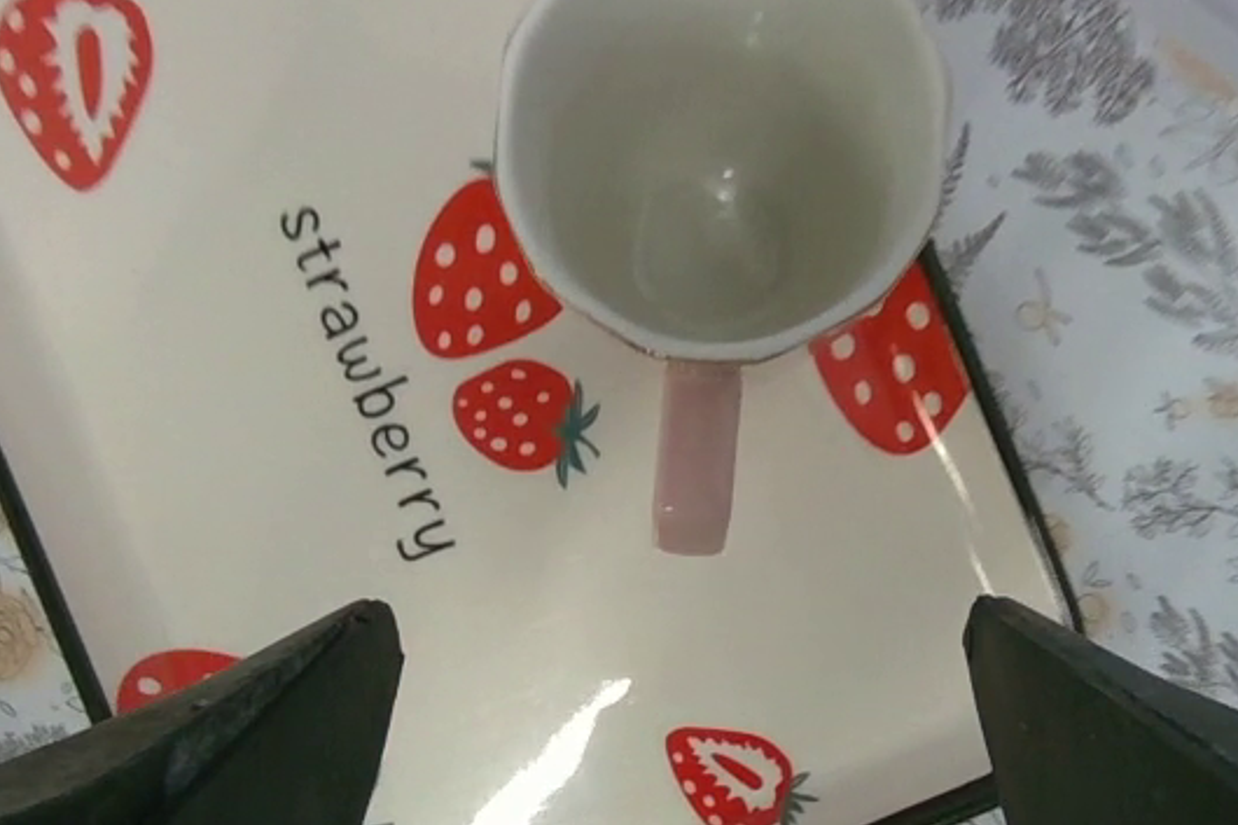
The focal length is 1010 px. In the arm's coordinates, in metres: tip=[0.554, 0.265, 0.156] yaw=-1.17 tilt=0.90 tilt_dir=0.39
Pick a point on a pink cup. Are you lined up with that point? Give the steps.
Pink cup: pixel (722, 99)
Spot straight below the gripper: (682, 569)
Gap right in the picture: about 0.009 m
Gap up in the picture: about 0.100 m
Picture right, in the arm's axes = (cos(yaw), sin(yaw)) = (cos(-1.17), sin(-1.17)) = (0.390, -0.921)
Picture up, in the arm's axes = (-sin(yaw), cos(yaw)) = (0.921, 0.390)
Move = gap right * picture right + gap up * picture up = 0.009 * (0.390, -0.921) + 0.100 * (0.921, 0.390) = (0.096, 0.031) m
Goal = tip + move = (0.554, 0.265) + (0.096, 0.031) = (0.650, 0.296) m
Distance to move = sqrt(0.096^2 + 0.031^2) = 0.101 m
Lined up (within 0.02 m)? 0.101 >= 0.02, so no
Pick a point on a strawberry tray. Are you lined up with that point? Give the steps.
Strawberry tray: pixel (164, 111)
Spot straight below the gripper: (682, 569)
Gap right in the picture: about -0.150 m
Gap up in the picture: about 0.134 m
Picture right, in the arm's axes = (cos(yaw), sin(yaw)) = (cos(-1.17), sin(-1.17)) = (0.390, -0.921)
Picture up, in the arm's axes = (-sin(yaw), cos(yaw)) = (0.921, 0.390)
Move = gap right * picture right + gap up * picture up = -0.150 * (0.390, -0.921) + 0.134 * (0.921, 0.390) = (0.065, 0.190) m
Goal = tip + move = (0.554, 0.265) + (0.065, 0.190) = (0.619, 0.455) m
Distance to move = sqrt(0.065^2 + 0.190^2) = 0.201 m
Lined up (within 0.02 m)? 0.201 >= 0.02, so no
